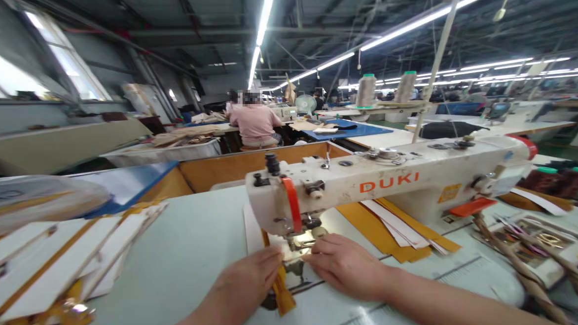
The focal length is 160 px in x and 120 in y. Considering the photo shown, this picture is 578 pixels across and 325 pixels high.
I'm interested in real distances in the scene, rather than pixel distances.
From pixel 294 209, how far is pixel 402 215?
0.30 metres

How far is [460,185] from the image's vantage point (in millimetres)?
264

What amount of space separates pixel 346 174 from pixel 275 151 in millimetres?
848

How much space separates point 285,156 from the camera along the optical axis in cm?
104.9

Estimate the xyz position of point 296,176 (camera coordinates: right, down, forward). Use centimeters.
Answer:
(1.1, 2.5, 21.9)

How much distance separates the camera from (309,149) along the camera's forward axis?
3.480 ft

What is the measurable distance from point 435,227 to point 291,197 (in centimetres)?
37.1

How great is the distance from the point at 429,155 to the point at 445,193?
11.6cm

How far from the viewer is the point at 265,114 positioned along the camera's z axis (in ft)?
4.97

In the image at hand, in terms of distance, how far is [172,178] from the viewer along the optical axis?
3.084 ft

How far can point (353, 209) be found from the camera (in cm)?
37.9

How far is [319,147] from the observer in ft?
3.52

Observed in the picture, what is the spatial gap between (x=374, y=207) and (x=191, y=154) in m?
1.40

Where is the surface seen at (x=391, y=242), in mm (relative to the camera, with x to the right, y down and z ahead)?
(193, 200, 285)

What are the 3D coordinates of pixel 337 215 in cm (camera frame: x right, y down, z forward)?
(11.8, 17.2, 38.2)

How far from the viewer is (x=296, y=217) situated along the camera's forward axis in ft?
0.58

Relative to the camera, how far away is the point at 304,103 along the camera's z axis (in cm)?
224.9

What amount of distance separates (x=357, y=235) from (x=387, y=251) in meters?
0.06
